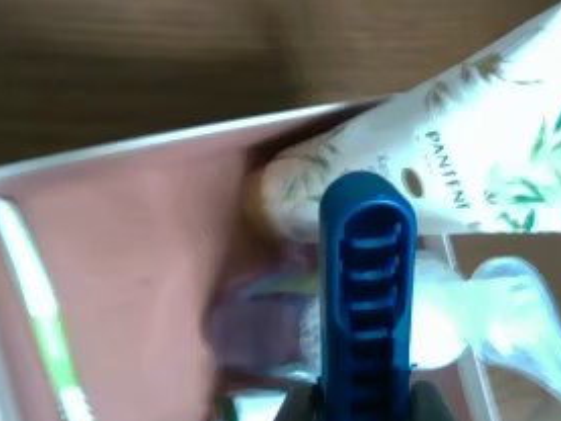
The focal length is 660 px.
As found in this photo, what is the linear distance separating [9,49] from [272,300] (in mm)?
163

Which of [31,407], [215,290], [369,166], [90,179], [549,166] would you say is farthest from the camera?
[215,290]

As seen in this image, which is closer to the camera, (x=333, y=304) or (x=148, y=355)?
(x=333, y=304)

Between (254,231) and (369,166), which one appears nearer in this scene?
(369,166)

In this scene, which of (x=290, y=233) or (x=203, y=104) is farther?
(x=203, y=104)

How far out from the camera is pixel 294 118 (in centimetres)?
27.1

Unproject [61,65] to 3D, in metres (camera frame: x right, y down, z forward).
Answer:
(-0.101, -0.068, 0.315)

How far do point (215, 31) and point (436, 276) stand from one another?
19.4 cm

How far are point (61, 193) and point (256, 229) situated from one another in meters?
0.096

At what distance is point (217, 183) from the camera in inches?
13.61

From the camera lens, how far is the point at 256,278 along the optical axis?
34.0cm

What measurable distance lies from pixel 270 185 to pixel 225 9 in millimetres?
110

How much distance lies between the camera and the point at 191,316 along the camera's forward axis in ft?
1.079

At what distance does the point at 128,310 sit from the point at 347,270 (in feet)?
0.834

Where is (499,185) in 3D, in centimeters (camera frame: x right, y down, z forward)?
(7.5, -0.9, 21.8)

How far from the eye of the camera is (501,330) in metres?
0.209

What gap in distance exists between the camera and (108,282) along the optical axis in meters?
0.312

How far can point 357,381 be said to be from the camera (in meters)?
0.081

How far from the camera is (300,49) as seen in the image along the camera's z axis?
385 millimetres

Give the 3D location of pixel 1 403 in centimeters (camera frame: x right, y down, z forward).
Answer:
(-8.1, 5.6, 20.3)

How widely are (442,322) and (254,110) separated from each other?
7.11 inches

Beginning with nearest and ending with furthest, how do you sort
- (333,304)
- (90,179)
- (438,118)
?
(333,304), (438,118), (90,179)

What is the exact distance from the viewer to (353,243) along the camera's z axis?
0.074 metres
